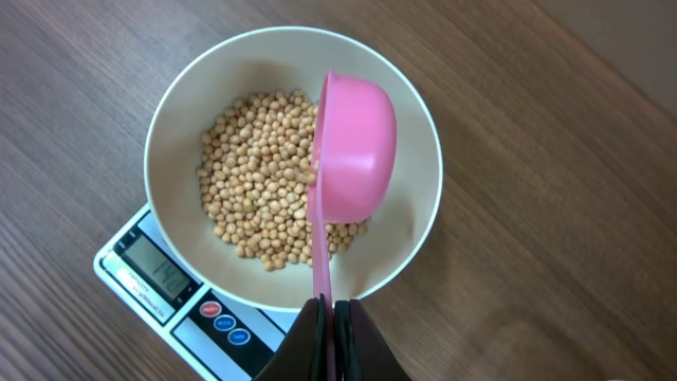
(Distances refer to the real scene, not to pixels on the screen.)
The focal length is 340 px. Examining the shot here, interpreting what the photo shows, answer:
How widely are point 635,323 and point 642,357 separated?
28mm

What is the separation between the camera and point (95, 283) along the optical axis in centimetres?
25.8

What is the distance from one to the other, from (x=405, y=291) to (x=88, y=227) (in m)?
0.26

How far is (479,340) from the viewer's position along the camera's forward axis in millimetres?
287

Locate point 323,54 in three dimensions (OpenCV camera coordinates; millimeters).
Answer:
(-8, -89, 225)

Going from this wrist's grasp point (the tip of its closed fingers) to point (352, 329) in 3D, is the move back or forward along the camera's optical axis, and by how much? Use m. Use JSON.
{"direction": "back", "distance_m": 0.022}

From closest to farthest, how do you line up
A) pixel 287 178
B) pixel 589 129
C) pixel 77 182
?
pixel 287 178
pixel 77 182
pixel 589 129

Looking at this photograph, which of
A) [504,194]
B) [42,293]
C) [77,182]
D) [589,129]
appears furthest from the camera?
[589,129]

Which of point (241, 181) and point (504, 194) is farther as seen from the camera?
point (504, 194)

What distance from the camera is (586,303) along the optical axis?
30.8cm

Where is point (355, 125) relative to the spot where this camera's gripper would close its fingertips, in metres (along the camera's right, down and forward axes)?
(0.008, -0.060, 0.041)

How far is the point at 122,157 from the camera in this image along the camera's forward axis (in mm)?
281

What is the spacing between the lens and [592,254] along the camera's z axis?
1.048 feet

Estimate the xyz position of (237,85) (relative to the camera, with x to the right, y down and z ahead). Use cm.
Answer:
(-6.6, -7.1, 23.3)

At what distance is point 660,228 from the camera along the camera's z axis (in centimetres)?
33.6

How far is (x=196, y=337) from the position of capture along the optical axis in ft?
0.80

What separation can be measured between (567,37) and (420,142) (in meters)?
0.29

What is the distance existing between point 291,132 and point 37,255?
0.21 meters

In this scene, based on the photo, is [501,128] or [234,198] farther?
[501,128]

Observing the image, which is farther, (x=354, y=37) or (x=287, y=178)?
(x=354, y=37)

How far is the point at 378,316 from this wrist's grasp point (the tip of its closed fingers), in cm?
20.1

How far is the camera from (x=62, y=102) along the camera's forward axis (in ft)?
0.93

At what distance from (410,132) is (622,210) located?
26.6 cm

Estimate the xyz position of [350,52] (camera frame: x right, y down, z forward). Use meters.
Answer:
(0.010, -0.088, 0.218)

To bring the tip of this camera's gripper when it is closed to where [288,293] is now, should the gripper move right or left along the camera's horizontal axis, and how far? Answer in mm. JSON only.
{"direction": "left", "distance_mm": 27}

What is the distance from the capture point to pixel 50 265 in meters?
0.26

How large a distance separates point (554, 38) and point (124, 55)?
1.425 ft
